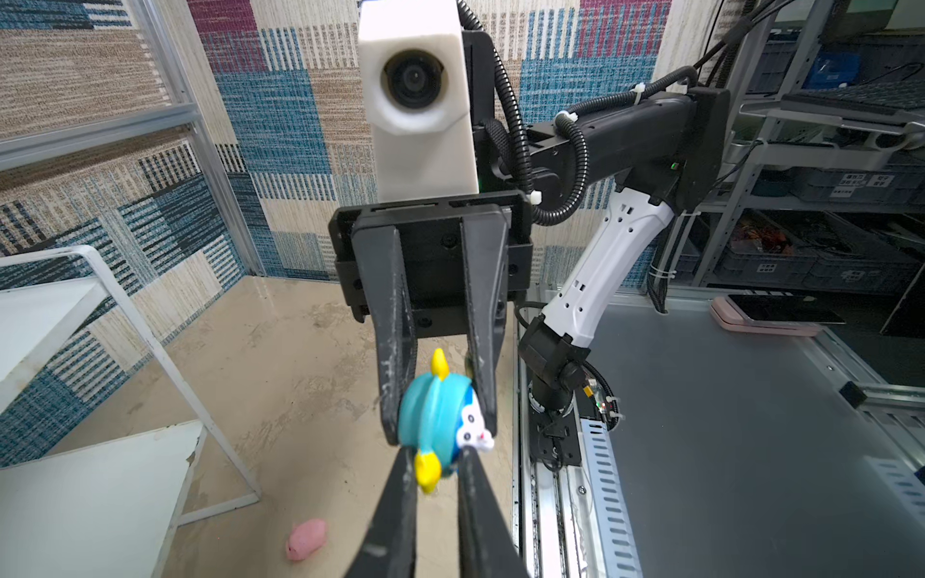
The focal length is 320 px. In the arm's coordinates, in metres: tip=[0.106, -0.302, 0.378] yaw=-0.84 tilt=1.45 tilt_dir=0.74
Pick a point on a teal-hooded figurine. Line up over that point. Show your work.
Teal-hooded figurine: pixel (434, 415)
Where the gripper would land: below the picture
Gap right in the picture: about -0.001 m
Gap up in the picture: about 0.005 m
Picture right, in the arm's axes = (cos(yaw), sin(yaw)) = (cos(-0.84), sin(-0.84)) = (0.667, -0.745)
Picture up, in the arm's axes = (-sin(yaw), cos(yaw)) = (0.745, 0.667)
Move = gap right * picture right + gap up * picture up = -0.001 * (0.667, -0.745) + 0.005 * (0.745, 0.667) = (0.003, 0.004) m
Goal = tip + move = (0.106, -0.302) + (0.003, 0.004) = (0.109, -0.298) m
Length of the move = sqrt(0.003^2 + 0.004^2) = 0.005 m
Lined up before the move (within 0.02 m)? 0.005 < 0.02, so yes
